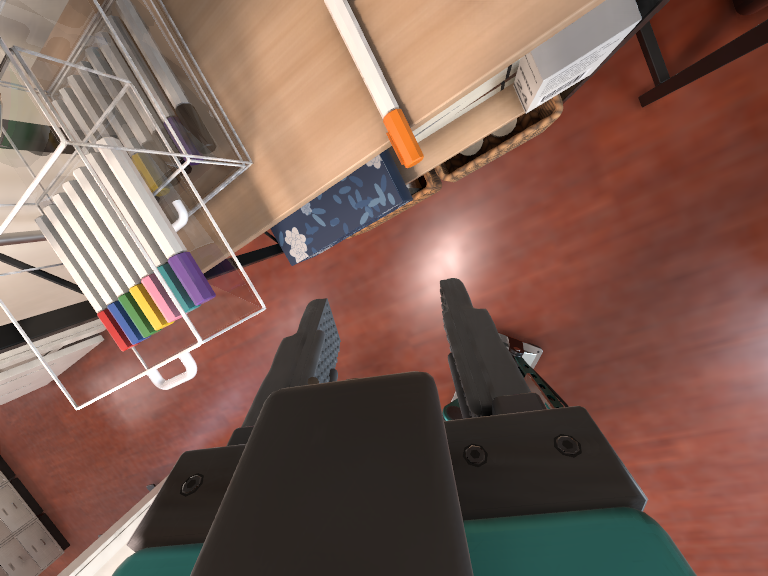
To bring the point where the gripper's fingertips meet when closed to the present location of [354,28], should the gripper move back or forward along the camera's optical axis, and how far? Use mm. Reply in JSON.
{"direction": "forward", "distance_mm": 80}

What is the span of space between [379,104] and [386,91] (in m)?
0.01

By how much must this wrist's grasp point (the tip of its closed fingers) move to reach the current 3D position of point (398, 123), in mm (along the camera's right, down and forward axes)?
(10, -144, 89)

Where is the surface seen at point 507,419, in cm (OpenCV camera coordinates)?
(2.7, 2.9, 6.7)

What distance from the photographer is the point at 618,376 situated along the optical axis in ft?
3.39

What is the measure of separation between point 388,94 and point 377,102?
0.01m

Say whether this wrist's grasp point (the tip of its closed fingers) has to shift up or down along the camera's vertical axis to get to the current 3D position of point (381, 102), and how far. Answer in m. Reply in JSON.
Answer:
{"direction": "up", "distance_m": 0.161}

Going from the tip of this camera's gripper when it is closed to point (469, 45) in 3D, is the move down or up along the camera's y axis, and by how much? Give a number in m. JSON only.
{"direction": "up", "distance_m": 0.194}

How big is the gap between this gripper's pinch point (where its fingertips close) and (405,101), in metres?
0.19

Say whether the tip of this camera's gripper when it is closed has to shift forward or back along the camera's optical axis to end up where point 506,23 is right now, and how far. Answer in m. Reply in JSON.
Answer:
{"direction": "forward", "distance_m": 0.063}

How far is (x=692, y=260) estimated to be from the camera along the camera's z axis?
88.1 centimetres

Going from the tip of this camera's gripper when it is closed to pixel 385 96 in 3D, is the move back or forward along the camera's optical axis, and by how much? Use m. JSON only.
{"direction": "forward", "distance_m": 0.087}

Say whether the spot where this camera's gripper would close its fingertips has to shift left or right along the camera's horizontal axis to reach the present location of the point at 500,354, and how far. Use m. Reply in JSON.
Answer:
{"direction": "right", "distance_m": 0.035}

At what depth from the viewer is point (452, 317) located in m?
0.12

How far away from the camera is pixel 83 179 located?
254 millimetres

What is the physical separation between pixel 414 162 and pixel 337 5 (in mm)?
129

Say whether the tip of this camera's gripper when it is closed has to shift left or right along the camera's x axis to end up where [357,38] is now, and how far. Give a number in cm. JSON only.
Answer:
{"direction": "left", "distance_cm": 2.2}

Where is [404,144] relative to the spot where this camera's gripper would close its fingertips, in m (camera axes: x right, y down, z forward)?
(0.015, -0.129, 0.092)

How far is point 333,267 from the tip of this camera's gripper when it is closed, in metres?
1.10

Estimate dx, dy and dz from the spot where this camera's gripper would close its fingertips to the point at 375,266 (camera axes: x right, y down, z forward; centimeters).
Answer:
(-3.4, -9.5, 102.3)
